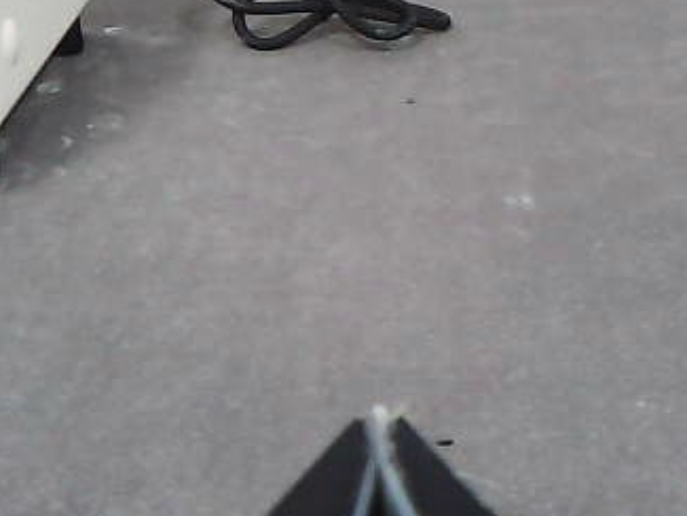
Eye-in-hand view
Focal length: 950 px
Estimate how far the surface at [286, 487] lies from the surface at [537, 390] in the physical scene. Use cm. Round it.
The distance is about 9cm.
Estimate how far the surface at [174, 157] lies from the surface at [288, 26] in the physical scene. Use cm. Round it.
The distance is about 17cm.
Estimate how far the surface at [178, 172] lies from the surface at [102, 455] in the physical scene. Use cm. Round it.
The distance is about 17cm.
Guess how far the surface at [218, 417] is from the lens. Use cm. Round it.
The depth is 30cm.
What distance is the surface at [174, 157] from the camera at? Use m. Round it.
Somewhere near 0.44m.
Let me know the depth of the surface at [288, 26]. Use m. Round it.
0.57m, roughly.
